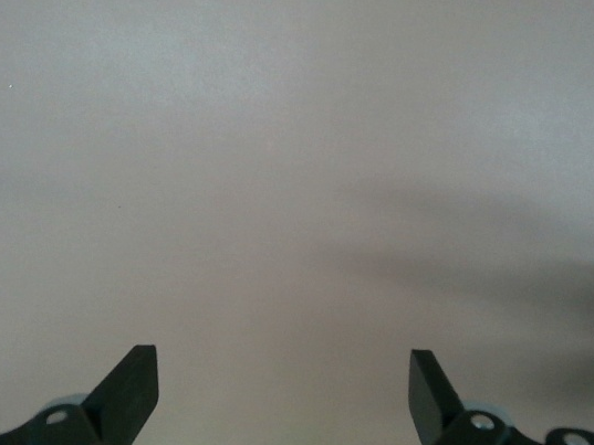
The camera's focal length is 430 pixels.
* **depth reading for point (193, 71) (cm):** 55
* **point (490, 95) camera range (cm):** 54
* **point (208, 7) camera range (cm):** 53
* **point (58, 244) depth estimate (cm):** 61
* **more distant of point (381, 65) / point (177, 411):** point (177, 411)
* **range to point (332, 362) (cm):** 63
